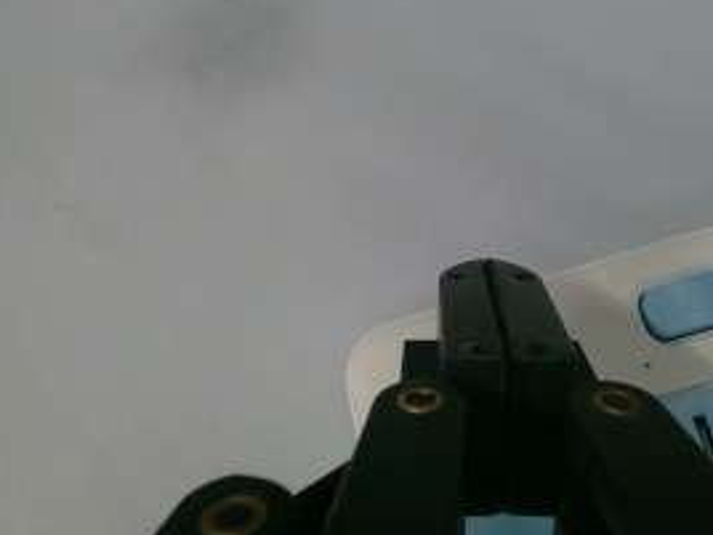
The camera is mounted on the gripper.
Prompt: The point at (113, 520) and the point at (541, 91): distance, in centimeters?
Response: Around 17.0 centimeters, point to point.

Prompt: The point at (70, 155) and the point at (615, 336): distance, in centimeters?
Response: Around 19.0 centimeters, point to point.

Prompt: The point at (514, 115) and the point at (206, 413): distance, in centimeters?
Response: Around 12.3 centimeters, point to point.

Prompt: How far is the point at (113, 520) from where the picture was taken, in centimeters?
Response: It's about 16.3 centimeters away.

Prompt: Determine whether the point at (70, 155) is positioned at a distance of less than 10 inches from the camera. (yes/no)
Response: Yes.

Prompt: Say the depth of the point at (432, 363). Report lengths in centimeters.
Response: Looks like 8.8 centimeters.

